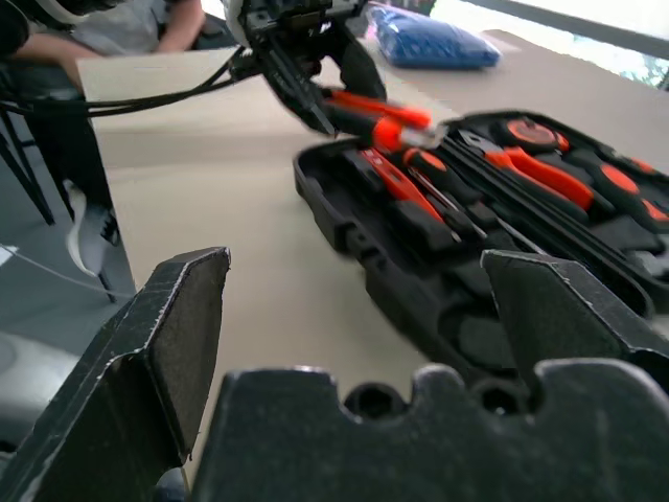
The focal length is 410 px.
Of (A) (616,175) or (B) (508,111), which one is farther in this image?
(B) (508,111)

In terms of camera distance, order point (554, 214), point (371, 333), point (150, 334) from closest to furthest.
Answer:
point (150, 334)
point (371, 333)
point (554, 214)

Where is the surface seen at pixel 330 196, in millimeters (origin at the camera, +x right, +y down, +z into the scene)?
(-2, -38, 315)

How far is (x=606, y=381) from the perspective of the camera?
5.0cm

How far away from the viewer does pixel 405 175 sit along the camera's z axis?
0.33 metres

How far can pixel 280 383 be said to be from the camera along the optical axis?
0.05m

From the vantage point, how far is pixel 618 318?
63 mm

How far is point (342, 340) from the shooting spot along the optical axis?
22.8 cm

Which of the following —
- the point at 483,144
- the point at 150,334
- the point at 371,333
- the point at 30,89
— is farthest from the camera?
the point at 30,89

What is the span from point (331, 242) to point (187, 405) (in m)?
0.21

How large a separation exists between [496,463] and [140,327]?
5.1 centimetres

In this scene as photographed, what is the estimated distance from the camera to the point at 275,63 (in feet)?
0.81

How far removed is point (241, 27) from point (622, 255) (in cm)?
28.3

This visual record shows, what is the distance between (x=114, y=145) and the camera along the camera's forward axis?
14.62 inches

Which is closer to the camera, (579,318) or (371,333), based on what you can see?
(579,318)

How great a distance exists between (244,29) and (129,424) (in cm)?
26.2

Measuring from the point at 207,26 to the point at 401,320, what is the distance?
3.593 feet

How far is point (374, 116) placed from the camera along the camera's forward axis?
0.23 metres

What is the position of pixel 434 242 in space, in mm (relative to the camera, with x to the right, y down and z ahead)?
(65, -3, 267)

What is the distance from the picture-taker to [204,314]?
0.08m

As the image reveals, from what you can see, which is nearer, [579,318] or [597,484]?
[597,484]

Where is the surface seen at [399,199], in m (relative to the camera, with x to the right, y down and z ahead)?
(0.049, -0.035, 0.309)

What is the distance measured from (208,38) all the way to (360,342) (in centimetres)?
106.3
